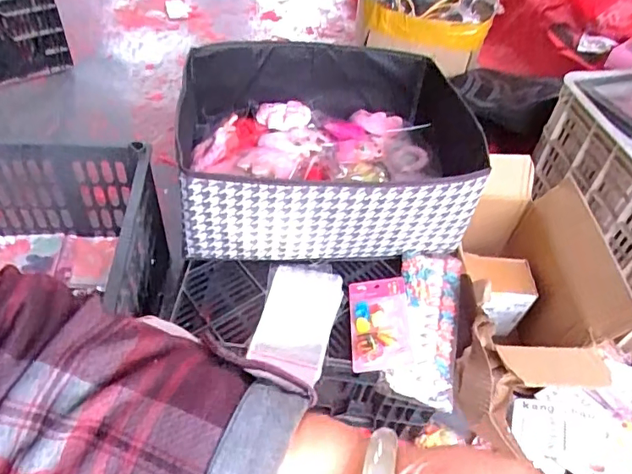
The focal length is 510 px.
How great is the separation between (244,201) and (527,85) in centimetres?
86.5

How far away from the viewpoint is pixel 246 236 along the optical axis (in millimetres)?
698

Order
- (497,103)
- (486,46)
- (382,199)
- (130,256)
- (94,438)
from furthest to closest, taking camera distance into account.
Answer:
(486,46)
(497,103)
(130,256)
(382,199)
(94,438)

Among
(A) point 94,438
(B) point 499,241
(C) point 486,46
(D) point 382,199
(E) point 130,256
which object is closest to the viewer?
(A) point 94,438

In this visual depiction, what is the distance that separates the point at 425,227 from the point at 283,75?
1.167 ft

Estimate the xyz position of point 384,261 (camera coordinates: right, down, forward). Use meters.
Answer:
(0.105, 0.037, 0.783)

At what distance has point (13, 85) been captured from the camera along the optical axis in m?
1.356

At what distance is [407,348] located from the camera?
659 mm

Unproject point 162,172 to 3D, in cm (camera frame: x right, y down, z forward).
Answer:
(-34.1, -14.4, 113.2)

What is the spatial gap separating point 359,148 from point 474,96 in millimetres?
446

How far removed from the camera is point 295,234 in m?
0.693

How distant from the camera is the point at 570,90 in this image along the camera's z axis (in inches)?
37.69

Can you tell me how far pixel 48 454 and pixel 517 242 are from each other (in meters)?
0.887

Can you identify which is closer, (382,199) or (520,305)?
(382,199)

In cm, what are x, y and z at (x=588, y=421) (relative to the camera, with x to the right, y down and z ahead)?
(41.6, 28.2, 78.6)

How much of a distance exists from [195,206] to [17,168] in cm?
37.3

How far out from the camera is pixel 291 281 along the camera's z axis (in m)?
0.742

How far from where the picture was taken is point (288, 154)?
0.791 metres

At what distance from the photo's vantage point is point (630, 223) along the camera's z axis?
867mm

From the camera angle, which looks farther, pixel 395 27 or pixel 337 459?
pixel 395 27

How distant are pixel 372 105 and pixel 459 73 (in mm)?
391

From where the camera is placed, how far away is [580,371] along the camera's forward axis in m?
0.667

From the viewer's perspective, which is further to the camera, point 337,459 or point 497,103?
point 497,103
